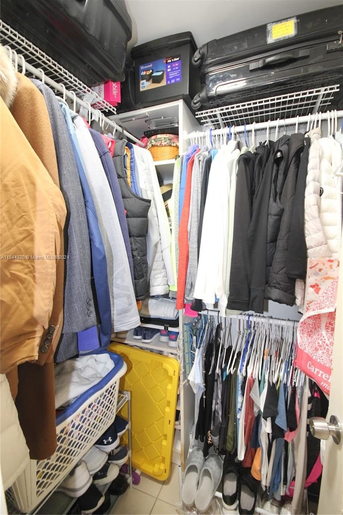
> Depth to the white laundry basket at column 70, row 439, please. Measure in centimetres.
~89.2cm
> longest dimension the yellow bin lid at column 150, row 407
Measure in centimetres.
~66.4cm
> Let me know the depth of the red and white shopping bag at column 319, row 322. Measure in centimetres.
~81.3cm
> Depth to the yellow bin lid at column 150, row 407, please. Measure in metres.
~1.367m
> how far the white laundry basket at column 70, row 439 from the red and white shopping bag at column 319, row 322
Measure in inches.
~35.0in
